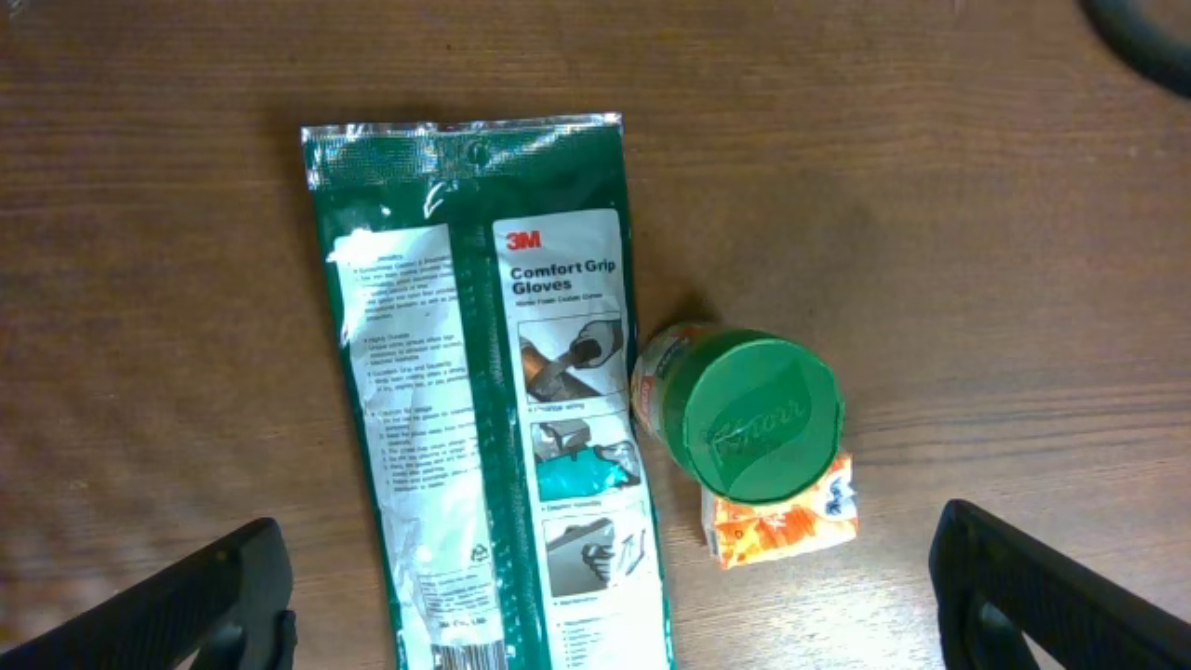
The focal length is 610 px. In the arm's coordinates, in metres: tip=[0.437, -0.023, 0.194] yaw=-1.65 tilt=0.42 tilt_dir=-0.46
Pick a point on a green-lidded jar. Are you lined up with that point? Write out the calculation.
Green-lidded jar: at (737, 399)
Spot straight below the gripper: (528, 381)
Offset right in the image ≈ 0.074 m
Offset up in the image ≈ 0.002 m
Image right, in the arm's axes = (cos(yaw), sin(yaw)) = (cos(-1.65), sin(-1.65)) = (-0.079, -0.997)
Image up, in the arm's axes = (-sin(yaw), cos(yaw)) = (0.997, -0.079)
Move = offset right × image right + offset up × image up = 0.074 × (-0.079, -0.997) + 0.002 × (0.997, -0.079) = (-0.004, -0.074) m
Goal = tip + move = (0.437, -0.023) + (-0.004, -0.074) = (0.433, -0.097) m
Distance to move = √((-0.004)² + (-0.074)²) = 0.074 m
Lined up (within 0.02 m)? 0.074 ≥ 0.02, so no
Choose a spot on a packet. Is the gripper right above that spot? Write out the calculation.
Packet: at (473, 211)
Spot straight below the gripper: (528, 381)
Offset right in the image ≈ -0.025 m
Offset up in the image ≈ 0.077 m
Image right, in the arm's axes = (cos(yaw), sin(yaw)) = (cos(-1.65), sin(-1.65)) = (-0.079, -0.997)
Image up, in the arm's axes = (-sin(yaw), cos(yaw)) = (0.997, -0.079)
Move = offset right × image right + offset up × image up = -0.025 × (-0.079, -0.997) + 0.077 × (0.997, -0.079) = (0.079, 0.019) m
Goal = tip + move = (0.437, -0.023) + (0.079, 0.019) = (0.516, -0.004) m
Distance to move = √(0.079² + 0.019²) = 0.081 m
Lined up (within 0.02 m)? 0.081 ≥ 0.02, so no
